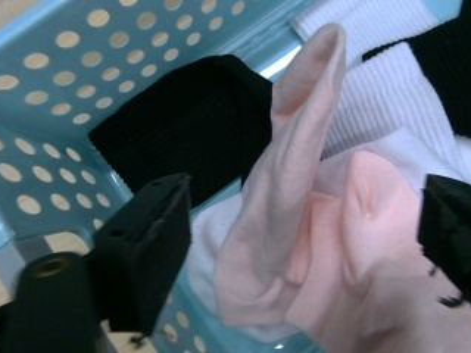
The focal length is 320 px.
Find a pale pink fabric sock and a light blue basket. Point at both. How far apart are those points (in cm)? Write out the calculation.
Pale pink fabric sock: pixel (255, 281), depth ≈ 16.1 cm
Light blue basket: pixel (77, 55), depth ≈ 13.7 cm
Offset in the image plane ≈ 13.0 cm
Depth offset = 16.1 − 13.7 = 2.4 cm
Total distance = √(offset in the image plane² + depth offset²) = √(13.0² + 2.4²) = 13.2 cm
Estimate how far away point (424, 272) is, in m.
0.136
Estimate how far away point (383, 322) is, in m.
0.132
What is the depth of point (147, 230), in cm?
7.0
